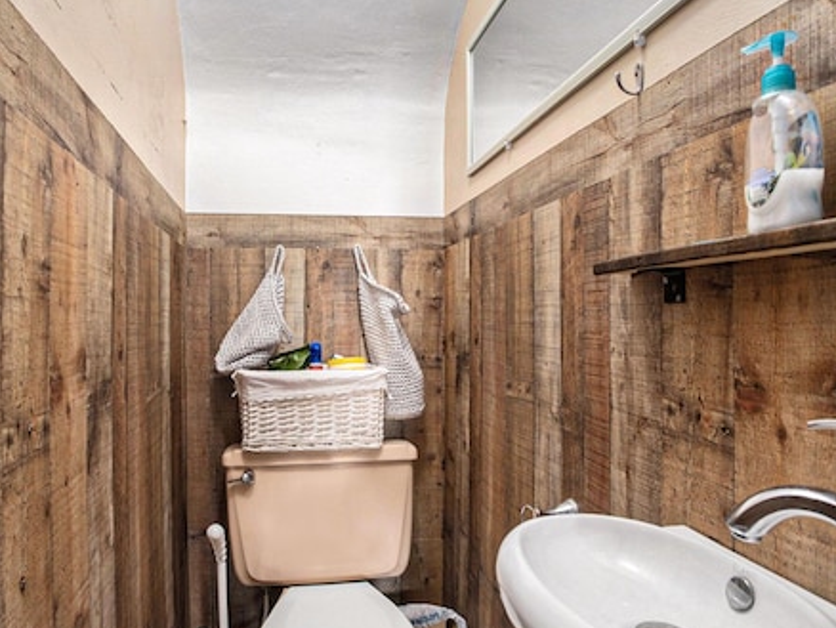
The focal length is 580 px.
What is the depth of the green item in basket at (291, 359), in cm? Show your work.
Endpoints: (267, 367), (310, 355)
Physical size: about 13.8 cm
Apparent size = sqrt((310 - 267)^2 + (367 - 355)^2) = 45 px
Depth = focal length * physical size / apparent size = 580 * 13.8 / 45 = 177.9 cm
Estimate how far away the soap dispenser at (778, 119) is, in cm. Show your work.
Endpoints: (781, 30), (783, 228)
Physical size: about 21.3 cm
Apparent size = sqrt((783 - 781)^2 + (228 - 30)^2) = 198 px
Depth = focal length * physical size / apparent size = 580 * 21.3 / 198 = 62.4 cm
